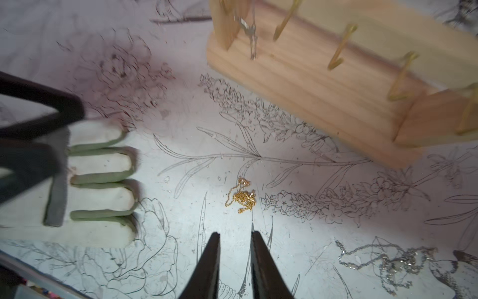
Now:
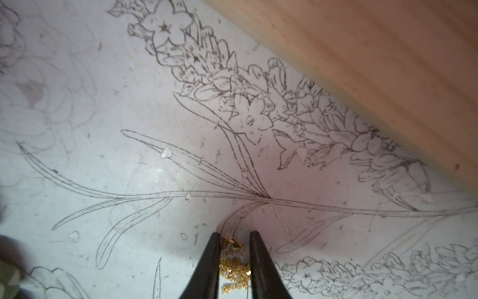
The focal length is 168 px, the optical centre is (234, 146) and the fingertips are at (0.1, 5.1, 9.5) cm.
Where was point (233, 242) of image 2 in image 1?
[244, 181]
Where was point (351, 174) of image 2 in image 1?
[297, 144]
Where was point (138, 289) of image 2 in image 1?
[193, 212]
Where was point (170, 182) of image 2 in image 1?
[214, 150]
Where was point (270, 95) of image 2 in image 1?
[258, 111]
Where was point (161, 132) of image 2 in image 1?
[212, 127]
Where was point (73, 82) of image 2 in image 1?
[180, 109]
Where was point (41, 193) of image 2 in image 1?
[157, 157]
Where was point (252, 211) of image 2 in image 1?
[252, 164]
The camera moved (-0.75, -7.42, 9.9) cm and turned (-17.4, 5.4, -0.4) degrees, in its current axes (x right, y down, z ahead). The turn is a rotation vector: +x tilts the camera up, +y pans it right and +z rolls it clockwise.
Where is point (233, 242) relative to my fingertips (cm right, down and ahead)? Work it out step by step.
Same point in image 1: (244, 181)
Lens distortion: small
Without the rotation = (244, 181) rotated by (17.4, -5.4, 0.4) degrees = (228, 129)
Parallax in y = 129 - 242 = -113 px
Pixels from centre = 129 - 146 = -17 px
Depth = (focal length * move down - pixels from centre * move ahead) / parallax = (168 * (-7.42) - (-17) * 9.9) / (-113) = (-1246.56 - (-168.3)) / (-113) = -1078.26 / (-113) = 9.5 cm
Right of the camera ≈ 0.0 cm
Down from the camera ≈ 5.1 cm
From the fingertips = (right, down, depth) - fingertips = (0.0, 5.1, 9.5) - (0.1, 5.1, 9.5) = (-0.1, 0.0, 0.0) cm
Between the fingers? yes
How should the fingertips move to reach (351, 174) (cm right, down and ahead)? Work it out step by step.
Same point in image 1: (297, 144)
Lens distortion: small
Without the rotation = (297, 144) rotated by (17.4, -5.4, 0.4) degrees = (282, 92)
Parallax in y = 92 - 174 = -82 px
Pixels from centre = 92 - 146 = -54 px
Depth = (focal length * move down - pixels from centre * move ahead) / parallax = (168 * (-7.42) - (-54) * 9.9) / (-82) = (-1246.56 - (-534.6)) / (-82) = -711.96 / (-82) = 8.7 cm
Right of the camera = (x - centre x) * depth / focal length = (351 - 234) * 8.7 / 168 = 6.1 cm
Down from the camera = (y - centre y) * depth / focal length = (174 - 146) * 8.7 / 168 = 1.4 cm
From the fingertips = (right, down, depth) - fingertips = (6.1, 1.4, 8.7) - (0.1, 5.1, 9.5) = (6.0, -3.7, -0.8) cm
Between the fingers? no
